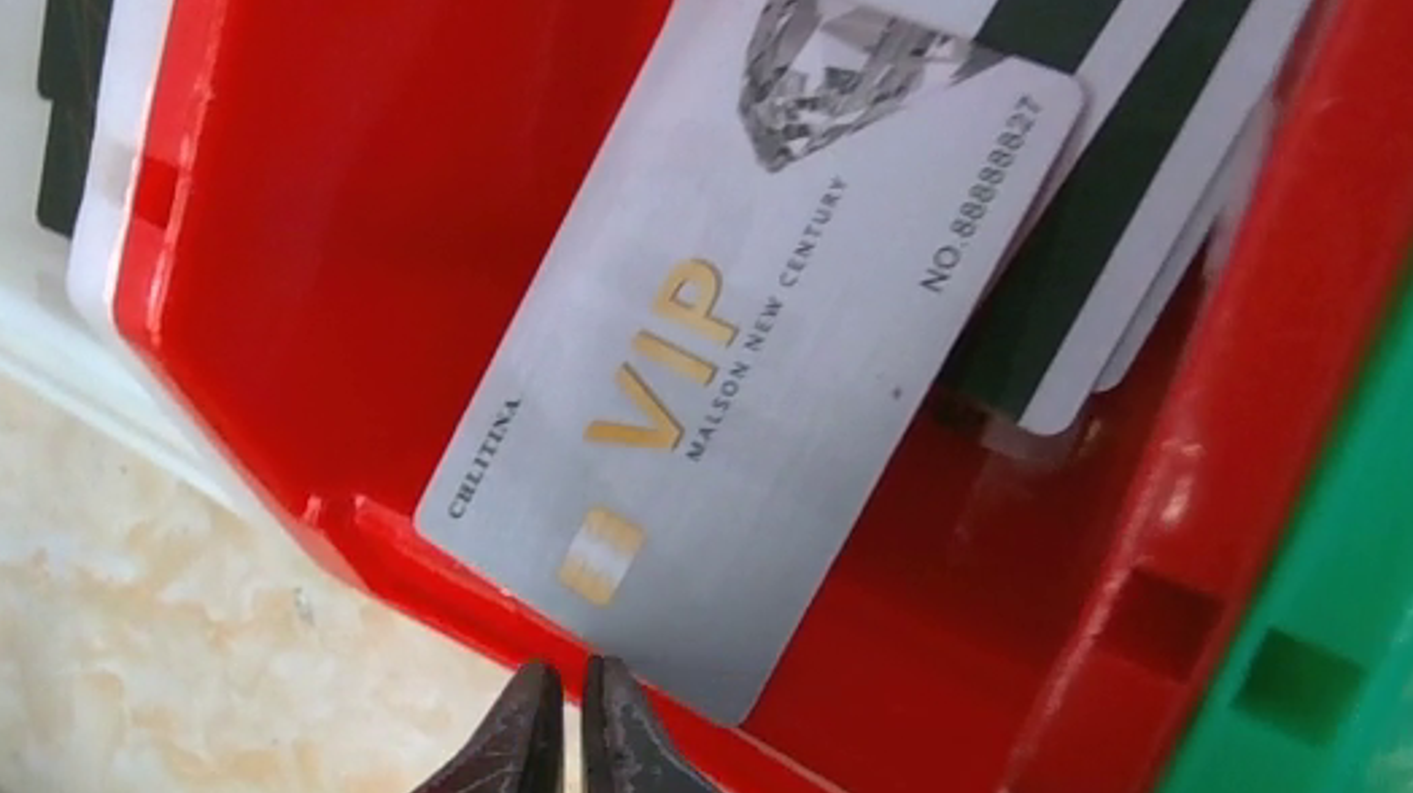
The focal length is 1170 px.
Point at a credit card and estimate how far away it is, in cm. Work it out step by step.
Position in the image: (829, 149)
Opposite edges: (580, 638), (897, 19)
Size in pixels = √((897 − 580)² + (638 − 19)²) = 695 px
Real size ≈ 8.6 cm
Distance from the camera = focal length × real size / size in pixels = 1170 × 8.6 / 695 = 14.5 cm
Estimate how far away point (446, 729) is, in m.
0.222
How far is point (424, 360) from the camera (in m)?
0.169
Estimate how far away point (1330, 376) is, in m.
0.078
